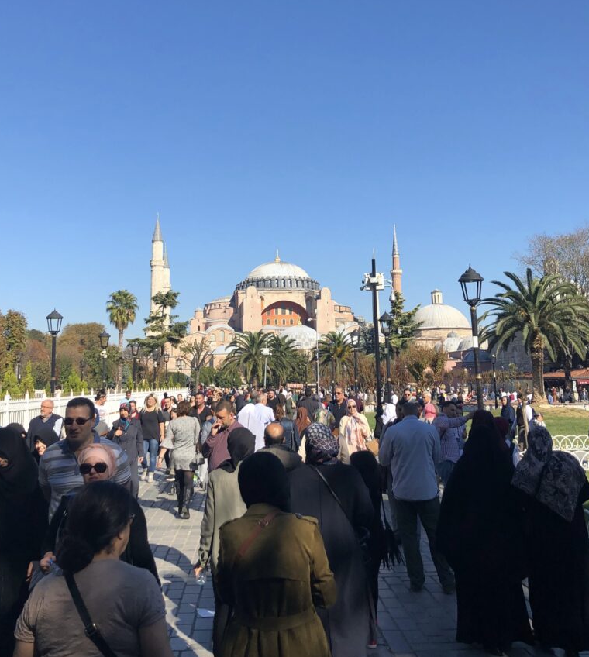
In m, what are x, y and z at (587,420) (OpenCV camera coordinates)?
(12.68, 3.99, 28.64)

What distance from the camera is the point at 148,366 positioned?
206 ft

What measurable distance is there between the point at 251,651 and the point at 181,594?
3.83 meters

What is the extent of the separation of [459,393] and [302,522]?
41461mm

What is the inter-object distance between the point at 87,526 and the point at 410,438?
4.21m

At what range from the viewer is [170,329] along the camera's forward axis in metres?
43.9

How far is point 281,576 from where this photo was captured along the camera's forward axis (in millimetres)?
2374

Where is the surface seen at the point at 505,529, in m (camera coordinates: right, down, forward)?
(1.42, 1.35, 4.44)

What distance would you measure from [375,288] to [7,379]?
11.9m

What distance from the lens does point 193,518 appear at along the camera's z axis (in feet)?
30.7

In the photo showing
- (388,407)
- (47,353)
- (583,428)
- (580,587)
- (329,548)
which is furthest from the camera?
(47,353)

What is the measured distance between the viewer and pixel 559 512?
14.3 ft

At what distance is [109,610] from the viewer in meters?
1.98

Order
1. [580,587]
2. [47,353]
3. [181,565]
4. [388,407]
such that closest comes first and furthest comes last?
[580,587], [181,565], [388,407], [47,353]

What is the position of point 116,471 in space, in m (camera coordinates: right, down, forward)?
(-0.91, 0.74, 3.44)

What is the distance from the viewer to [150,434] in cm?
1242

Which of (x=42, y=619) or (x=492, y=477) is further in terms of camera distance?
(x=492, y=477)

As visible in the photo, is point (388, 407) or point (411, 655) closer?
point (411, 655)

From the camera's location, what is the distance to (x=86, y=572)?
2029mm

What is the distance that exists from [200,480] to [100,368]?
49.8 metres

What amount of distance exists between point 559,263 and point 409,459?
42.2m

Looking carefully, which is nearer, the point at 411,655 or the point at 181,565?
the point at 411,655

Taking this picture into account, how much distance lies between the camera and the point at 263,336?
5290 centimetres
